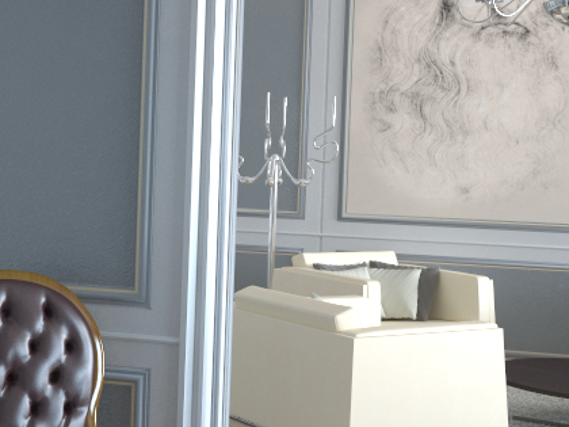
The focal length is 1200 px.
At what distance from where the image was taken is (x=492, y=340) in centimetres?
426

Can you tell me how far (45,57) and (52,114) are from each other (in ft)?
0.47

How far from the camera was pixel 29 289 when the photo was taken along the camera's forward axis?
2.79 meters

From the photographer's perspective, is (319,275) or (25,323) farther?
(319,275)

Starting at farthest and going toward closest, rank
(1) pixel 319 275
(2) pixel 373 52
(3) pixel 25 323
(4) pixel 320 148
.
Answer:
1. (2) pixel 373 52
2. (4) pixel 320 148
3. (1) pixel 319 275
4. (3) pixel 25 323

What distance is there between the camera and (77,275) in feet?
9.74

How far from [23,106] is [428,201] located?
3.77 meters

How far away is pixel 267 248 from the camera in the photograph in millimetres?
6591

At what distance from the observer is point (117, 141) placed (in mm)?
2935

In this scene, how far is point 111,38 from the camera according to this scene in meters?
2.92

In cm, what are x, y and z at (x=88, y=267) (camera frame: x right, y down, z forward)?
(-49, 14, 296)

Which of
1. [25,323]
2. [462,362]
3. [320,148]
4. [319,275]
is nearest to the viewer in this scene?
[25,323]

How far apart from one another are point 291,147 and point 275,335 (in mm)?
2457

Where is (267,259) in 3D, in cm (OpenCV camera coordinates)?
(-10, 25, 660)

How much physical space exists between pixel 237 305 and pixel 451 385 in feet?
2.67

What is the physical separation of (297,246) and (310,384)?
2551 mm

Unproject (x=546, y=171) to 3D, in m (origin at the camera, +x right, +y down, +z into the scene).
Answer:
(1.32, -0.22, 6.37)

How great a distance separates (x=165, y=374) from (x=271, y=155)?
10.4 ft

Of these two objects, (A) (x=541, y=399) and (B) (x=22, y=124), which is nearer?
(B) (x=22, y=124)

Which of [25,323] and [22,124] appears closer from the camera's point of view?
[25,323]

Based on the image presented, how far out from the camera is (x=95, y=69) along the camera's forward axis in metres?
2.93

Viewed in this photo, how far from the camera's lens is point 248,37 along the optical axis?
6.55 m

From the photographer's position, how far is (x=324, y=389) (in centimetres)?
399
